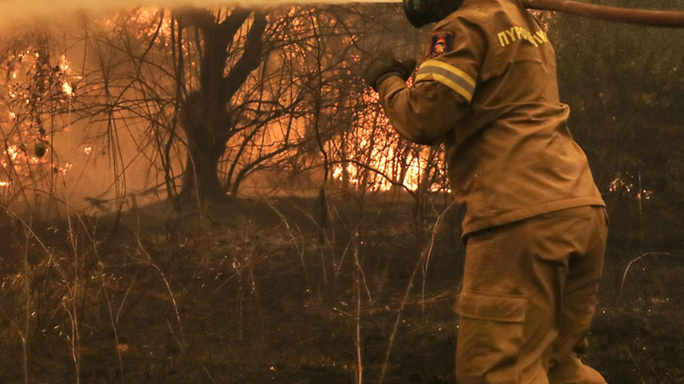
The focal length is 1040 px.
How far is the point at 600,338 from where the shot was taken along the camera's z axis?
6.64 metres

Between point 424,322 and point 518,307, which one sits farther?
point 424,322

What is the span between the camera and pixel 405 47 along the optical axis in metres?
14.9

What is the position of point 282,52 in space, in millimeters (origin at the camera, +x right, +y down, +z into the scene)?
(-643, -1500, 11028)

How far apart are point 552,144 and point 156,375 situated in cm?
297

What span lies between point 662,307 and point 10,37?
6.85 meters

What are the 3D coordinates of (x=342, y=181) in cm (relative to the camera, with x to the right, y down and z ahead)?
(-1, -10, 966)

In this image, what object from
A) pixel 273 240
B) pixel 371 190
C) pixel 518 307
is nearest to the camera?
pixel 518 307

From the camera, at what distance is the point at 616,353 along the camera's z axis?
6.19 meters

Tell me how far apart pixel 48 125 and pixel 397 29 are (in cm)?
534

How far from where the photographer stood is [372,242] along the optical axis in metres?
9.84

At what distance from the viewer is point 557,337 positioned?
132 inches

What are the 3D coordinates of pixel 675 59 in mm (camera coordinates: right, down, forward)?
(3580, -1452, 11497)

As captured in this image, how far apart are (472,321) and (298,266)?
5.91 meters

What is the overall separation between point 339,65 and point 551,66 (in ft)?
22.9

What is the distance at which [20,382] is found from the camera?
5329 millimetres

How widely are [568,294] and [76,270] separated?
2.57 meters

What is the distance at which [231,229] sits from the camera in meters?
10.7

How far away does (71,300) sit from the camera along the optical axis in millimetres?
5005

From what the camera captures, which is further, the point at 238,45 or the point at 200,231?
the point at 238,45

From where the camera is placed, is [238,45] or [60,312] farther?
[238,45]

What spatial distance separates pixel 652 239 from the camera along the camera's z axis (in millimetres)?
11275

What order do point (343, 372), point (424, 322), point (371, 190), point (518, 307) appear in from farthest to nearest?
point (371, 190) → point (424, 322) → point (343, 372) → point (518, 307)
